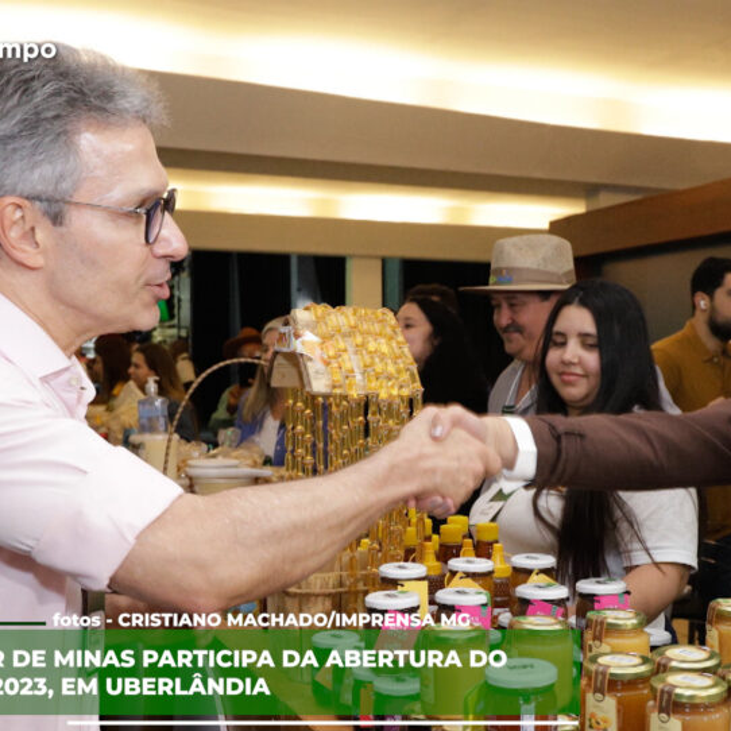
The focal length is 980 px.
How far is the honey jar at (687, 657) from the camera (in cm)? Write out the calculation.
Edge pixels: (653, 658), (720, 659)
Real span ≈ 8.0 cm
Apparent span = √((720 − 653)² + (659 − 658)²) = 67 px
Distance from the camera = focal length × real span / apparent span = 980 × 8.0 / 67 = 117.0 cm
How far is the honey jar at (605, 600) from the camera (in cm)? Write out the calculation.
Edge pixels: (575, 603), (629, 603)
Real span ≈ 8.8 cm
Apparent span = 629 − 575 = 54 px
Distance from the camera = focal length × real span / apparent span = 980 × 8.8 / 54 = 159.7 cm
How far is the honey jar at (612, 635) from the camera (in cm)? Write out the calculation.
Edge pixels: (582, 632), (649, 633)
Real span ≈ 9.1 cm
Apparent span = √((649 − 582)² + (633 − 632)²) = 67 px
Distance from the camera = focal length × real span / apparent span = 980 × 9.1 / 67 = 133.1 cm
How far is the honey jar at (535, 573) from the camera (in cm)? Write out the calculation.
Edge pixels: (510, 569), (556, 569)
Real span ≈ 8.4 cm
Apparent span = 556 − 510 = 46 px
Distance from the camera = focal length × real span / apparent span = 980 × 8.4 / 46 = 179.0 cm
